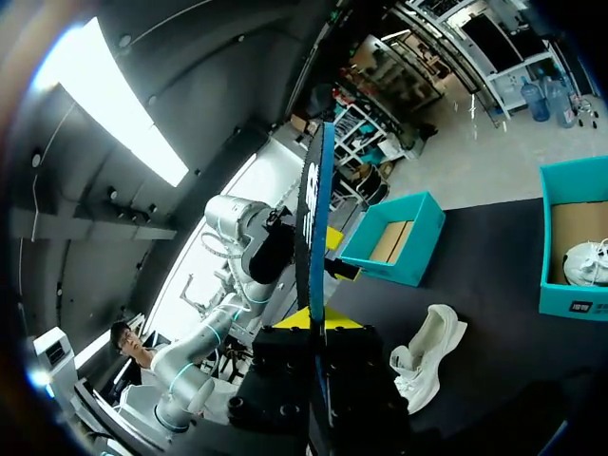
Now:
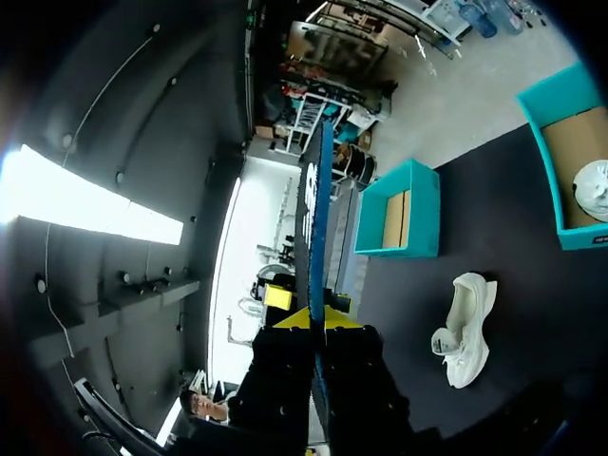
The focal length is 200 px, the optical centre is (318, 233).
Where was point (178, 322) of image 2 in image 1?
[140, 260]
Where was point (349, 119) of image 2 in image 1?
[379, 144]
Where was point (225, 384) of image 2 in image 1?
[159, 336]
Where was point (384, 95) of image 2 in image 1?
[420, 136]
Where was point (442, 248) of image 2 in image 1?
[424, 280]
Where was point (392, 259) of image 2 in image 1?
[373, 277]
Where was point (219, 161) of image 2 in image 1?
[245, 130]
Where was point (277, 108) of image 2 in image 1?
[320, 106]
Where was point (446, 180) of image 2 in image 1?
[449, 224]
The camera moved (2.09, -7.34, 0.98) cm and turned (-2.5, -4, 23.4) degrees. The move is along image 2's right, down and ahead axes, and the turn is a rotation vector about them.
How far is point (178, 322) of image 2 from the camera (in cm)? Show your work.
In image 1: (140, 260)
Lens distortion: too large to triangulate
Depth by eye ≈ 381.9 cm
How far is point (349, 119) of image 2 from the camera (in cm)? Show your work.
In image 1: (379, 144)
Lens distortion: too large to triangulate
Depth by eye ≈ 310.3 cm
